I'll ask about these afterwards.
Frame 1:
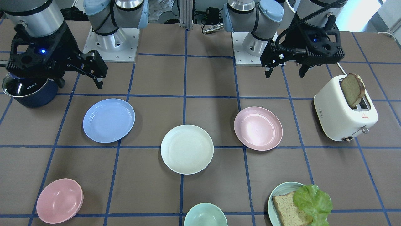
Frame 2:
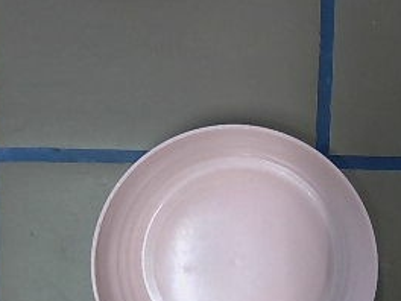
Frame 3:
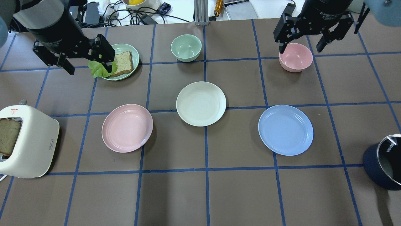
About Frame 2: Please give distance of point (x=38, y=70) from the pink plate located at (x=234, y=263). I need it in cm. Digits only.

19.8

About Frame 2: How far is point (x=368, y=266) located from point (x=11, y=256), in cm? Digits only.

26.1

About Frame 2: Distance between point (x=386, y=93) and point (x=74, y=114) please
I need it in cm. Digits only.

22.4

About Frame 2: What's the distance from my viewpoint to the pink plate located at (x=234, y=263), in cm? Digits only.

51.0

